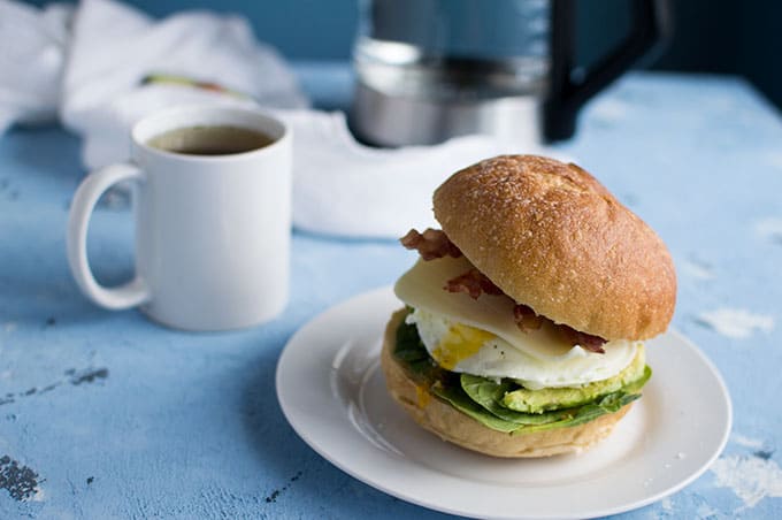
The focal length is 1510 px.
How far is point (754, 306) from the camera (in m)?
0.777
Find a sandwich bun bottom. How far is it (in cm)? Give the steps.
Pixel: (473, 428)
Edges: (385, 382), (581, 451)
Size in the image = √((581 - 385)² + (451 - 382)²) = 208 px
True size ≈ 8.4 cm
Distance = focal length × true size / size in the image = 1510 × 8.4 / 208 = 61.0 cm
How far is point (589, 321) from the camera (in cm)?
60.2
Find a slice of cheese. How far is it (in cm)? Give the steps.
Pixel: (491, 312)
Edges: (401, 277), (620, 362)
Size in the image = √((620 - 401)² + (362 - 277)²) = 235 px
True size ≈ 9.7 cm
Distance = focal length × true size / size in the image = 1510 × 9.7 / 235 = 62.3 cm
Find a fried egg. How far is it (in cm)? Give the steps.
Pixel: (498, 334)
Edges: (395, 290), (613, 375)
Size in the image = √((613 - 395)² + (375 - 290)²) = 234 px
True size ≈ 9.6 cm
Distance = focal length × true size / size in the image = 1510 × 9.6 / 234 = 61.9 cm
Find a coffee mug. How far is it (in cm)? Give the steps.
Pixel: (199, 220)
Edges: (165, 323), (234, 109)
Size in the image = √((234 - 165)² + (323 - 109)²) = 225 px
True size ≈ 10.4 cm
Distance = focal length × true size / size in the image = 1510 × 10.4 / 225 = 69.8 cm
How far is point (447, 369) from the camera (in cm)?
62.5
